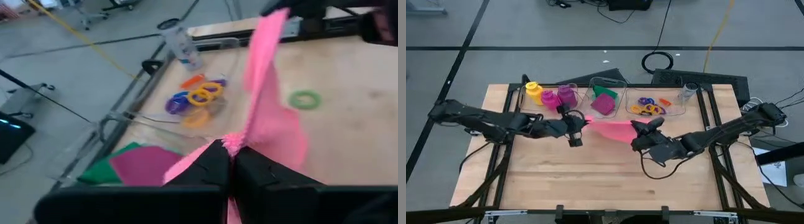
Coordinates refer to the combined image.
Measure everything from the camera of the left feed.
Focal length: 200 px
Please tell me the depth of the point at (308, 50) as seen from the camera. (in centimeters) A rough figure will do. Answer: 48
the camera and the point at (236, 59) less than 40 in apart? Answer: Yes.
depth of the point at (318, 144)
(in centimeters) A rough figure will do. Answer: 33
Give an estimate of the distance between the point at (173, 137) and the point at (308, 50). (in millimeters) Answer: 387
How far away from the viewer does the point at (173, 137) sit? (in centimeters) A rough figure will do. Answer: 48
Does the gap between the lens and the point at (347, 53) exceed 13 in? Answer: Yes.
